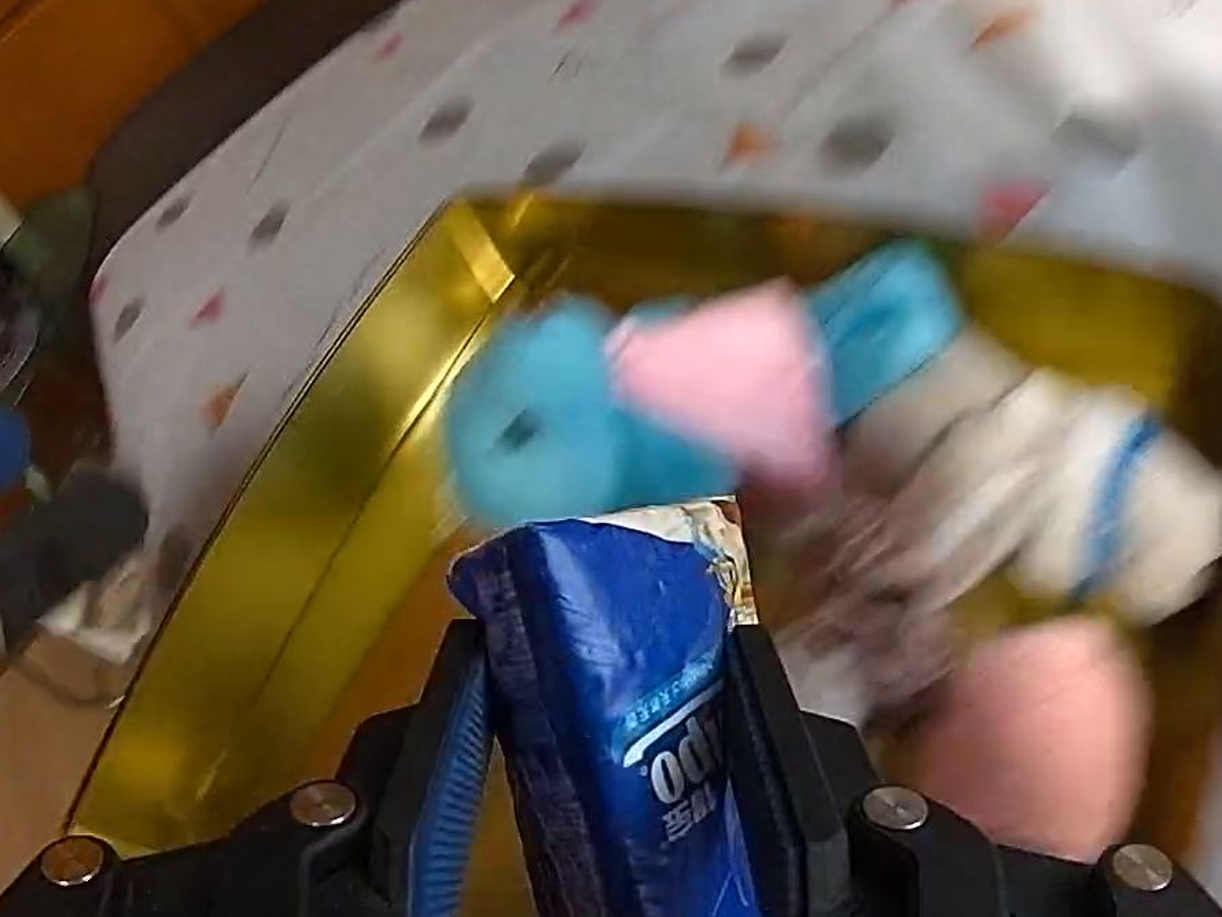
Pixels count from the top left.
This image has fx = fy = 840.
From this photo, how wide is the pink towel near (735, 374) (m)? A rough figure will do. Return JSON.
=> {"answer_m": 0.05}
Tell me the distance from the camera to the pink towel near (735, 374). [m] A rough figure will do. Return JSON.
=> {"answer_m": 0.23}
